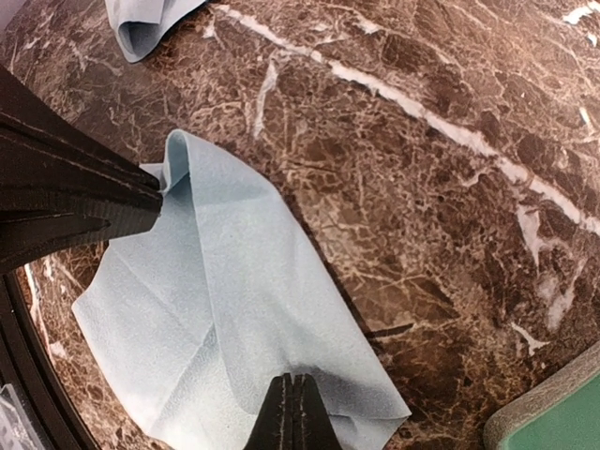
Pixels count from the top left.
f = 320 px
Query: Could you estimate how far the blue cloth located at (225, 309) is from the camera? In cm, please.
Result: 10.4 cm
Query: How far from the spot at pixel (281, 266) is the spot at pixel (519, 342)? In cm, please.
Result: 8.3 cm
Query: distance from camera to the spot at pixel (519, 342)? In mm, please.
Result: 82 mm
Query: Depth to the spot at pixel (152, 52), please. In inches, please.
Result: 5.3 in
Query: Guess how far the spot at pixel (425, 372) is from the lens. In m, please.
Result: 0.088 m
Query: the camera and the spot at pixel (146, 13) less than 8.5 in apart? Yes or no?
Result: yes
